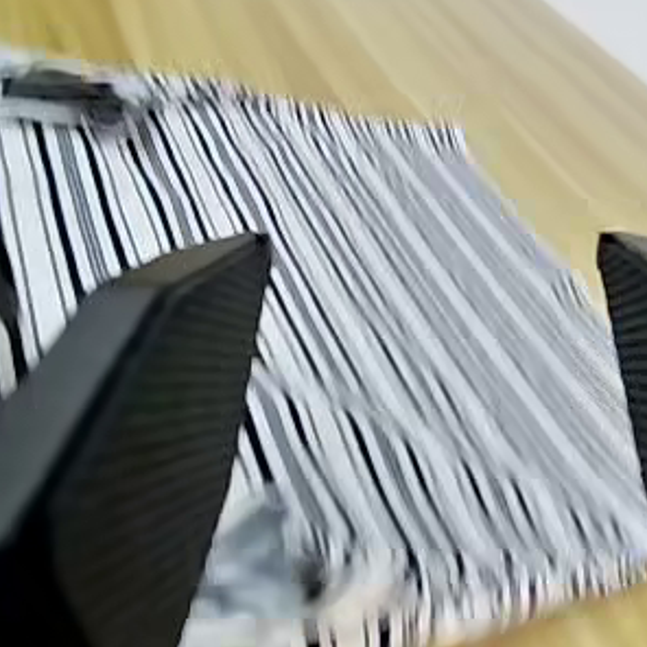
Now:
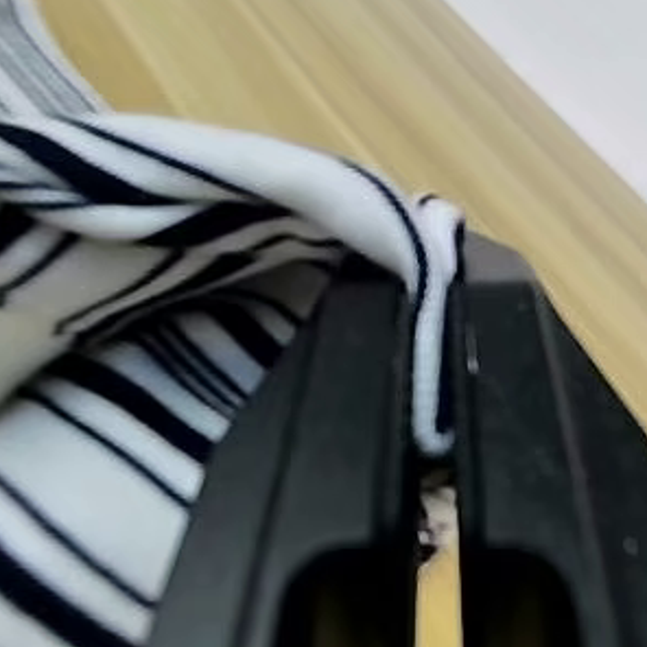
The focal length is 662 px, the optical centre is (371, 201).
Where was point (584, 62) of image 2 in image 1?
out of view
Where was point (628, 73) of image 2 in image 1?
out of view
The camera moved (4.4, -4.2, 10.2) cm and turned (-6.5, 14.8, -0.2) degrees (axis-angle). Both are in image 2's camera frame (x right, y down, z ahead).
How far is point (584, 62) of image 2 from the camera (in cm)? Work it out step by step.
In image 1: out of view, so can't triangulate
Depth ≈ 64.8 cm
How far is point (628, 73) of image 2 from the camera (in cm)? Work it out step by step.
In image 1: out of view, so can't triangulate
Depth ≈ 62.8 cm
